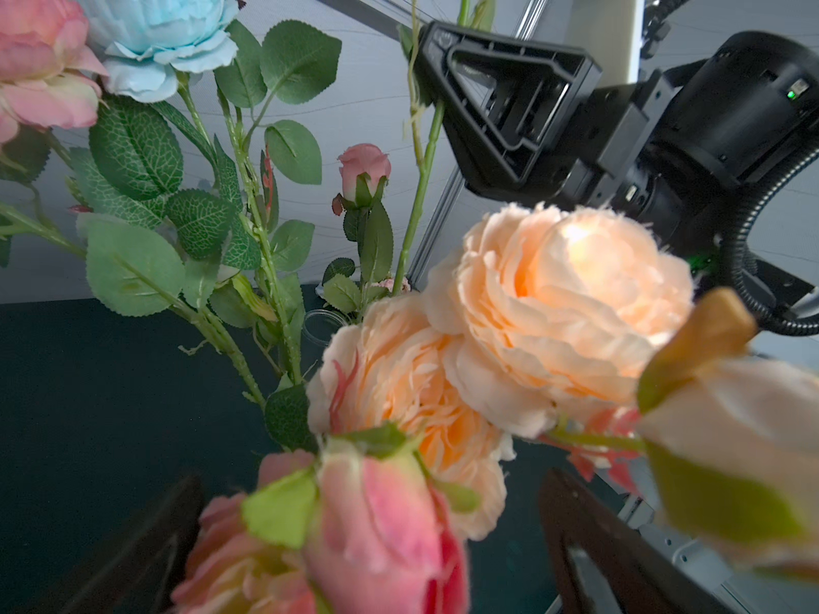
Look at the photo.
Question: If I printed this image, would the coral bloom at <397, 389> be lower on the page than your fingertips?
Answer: No.

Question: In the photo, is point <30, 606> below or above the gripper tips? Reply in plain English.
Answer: In the photo, point <30, 606> is below the gripper tips.

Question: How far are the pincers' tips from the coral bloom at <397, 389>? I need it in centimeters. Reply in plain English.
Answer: Straight-line range from the fingertips to the coral bloom at <397, 389>: 3.2 cm.

